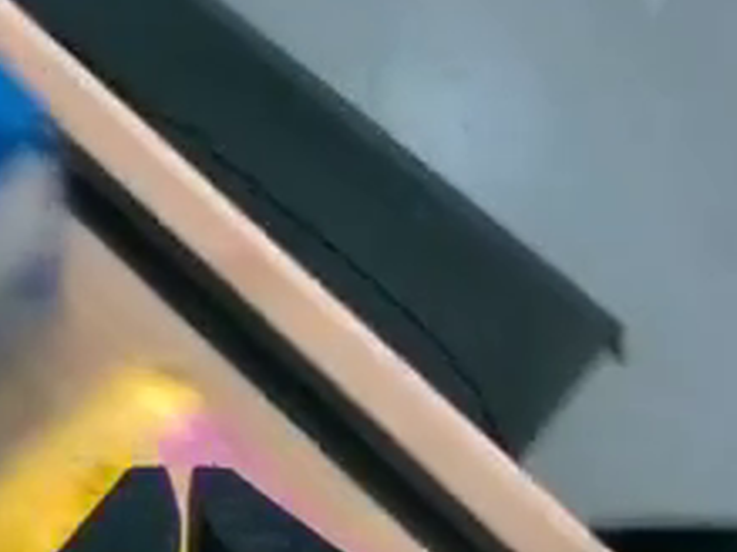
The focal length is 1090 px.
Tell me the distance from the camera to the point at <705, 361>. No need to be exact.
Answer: Approx. 128 centimetres.
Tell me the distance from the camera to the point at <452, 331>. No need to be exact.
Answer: Approx. 70 centimetres.
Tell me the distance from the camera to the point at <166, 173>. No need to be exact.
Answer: Approx. 31 centimetres.
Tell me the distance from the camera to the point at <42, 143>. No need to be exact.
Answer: Approx. 15 centimetres.
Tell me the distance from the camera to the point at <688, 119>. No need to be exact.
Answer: Approx. 135 centimetres.
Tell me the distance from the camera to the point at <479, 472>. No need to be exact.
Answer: Approx. 31 centimetres.
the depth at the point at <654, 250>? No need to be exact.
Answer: Approx. 130 centimetres.
